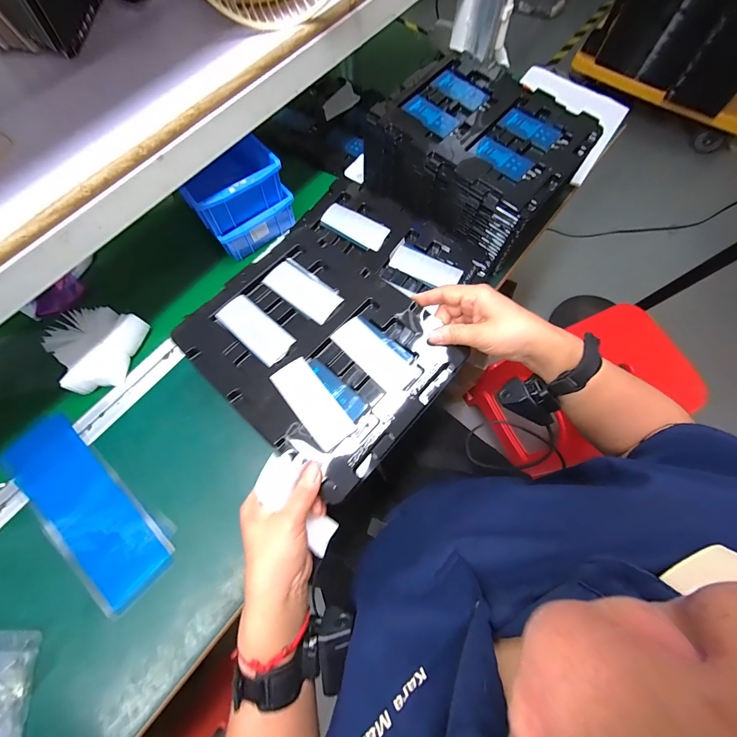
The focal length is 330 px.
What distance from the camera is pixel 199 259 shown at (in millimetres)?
662

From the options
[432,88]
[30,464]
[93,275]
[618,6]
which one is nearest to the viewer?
[30,464]

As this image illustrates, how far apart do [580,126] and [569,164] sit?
0.072 m

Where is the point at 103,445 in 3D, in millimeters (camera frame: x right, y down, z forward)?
(-353, 103, 440)

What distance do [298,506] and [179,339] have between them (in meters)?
0.238

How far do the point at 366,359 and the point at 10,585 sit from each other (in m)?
0.501

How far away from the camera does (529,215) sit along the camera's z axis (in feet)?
1.439

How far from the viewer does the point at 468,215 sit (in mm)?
477

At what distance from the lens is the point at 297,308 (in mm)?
387

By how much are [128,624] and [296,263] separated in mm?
471

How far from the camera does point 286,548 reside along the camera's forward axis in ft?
0.894

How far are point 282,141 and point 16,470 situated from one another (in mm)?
664

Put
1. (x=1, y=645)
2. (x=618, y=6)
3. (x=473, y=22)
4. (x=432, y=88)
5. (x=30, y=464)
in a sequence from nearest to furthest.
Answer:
(x=1, y=645) → (x=30, y=464) → (x=432, y=88) → (x=473, y=22) → (x=618, y=6)

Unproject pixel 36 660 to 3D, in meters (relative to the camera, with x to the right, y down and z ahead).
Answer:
(-0.369, 0.325, 0.368)

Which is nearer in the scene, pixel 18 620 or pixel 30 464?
pixel 18 620

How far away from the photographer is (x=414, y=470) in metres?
0.566

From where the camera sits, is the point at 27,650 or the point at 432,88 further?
the point at 432,88

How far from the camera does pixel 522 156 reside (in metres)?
0.458

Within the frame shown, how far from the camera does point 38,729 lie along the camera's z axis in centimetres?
35.7

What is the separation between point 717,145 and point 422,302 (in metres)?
2.071

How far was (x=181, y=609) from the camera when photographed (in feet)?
1.326

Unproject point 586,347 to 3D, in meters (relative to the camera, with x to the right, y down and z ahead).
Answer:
(0.222, -0.022, 0.336)

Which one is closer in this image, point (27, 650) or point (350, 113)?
point (27, 650)
